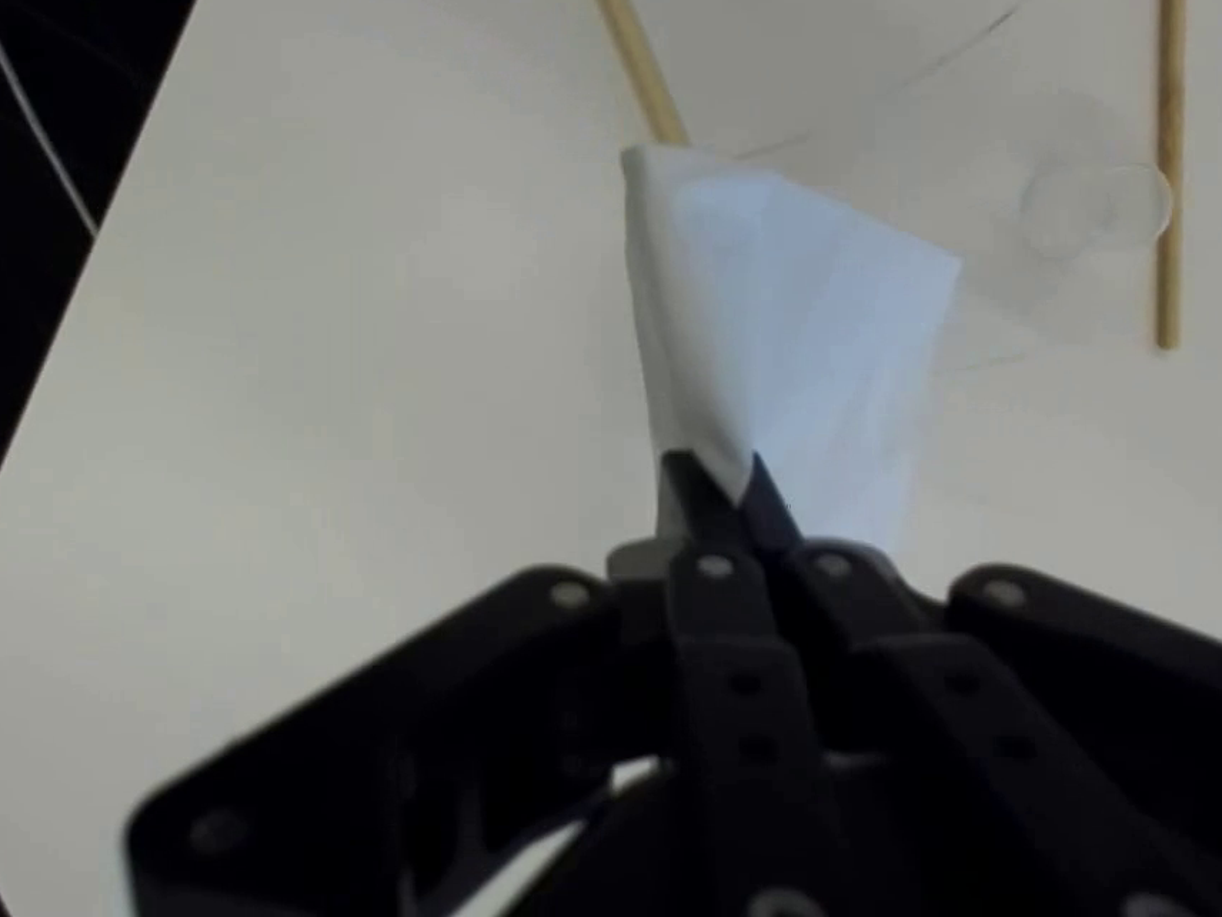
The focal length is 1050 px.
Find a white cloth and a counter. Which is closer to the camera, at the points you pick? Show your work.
White cloth: pixel (825, 333), depth ≈ 17.0 cm
Counter: pixel (309, 387), depth ≈ 30.8 cm
Compare the depths: 17.0 < 30.8
Closer to the camera: white cloth
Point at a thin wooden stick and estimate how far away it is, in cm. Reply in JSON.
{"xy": [614, 9], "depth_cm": 28.8}
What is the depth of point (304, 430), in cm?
31.0
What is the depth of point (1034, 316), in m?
0.292
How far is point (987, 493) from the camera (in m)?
0.301
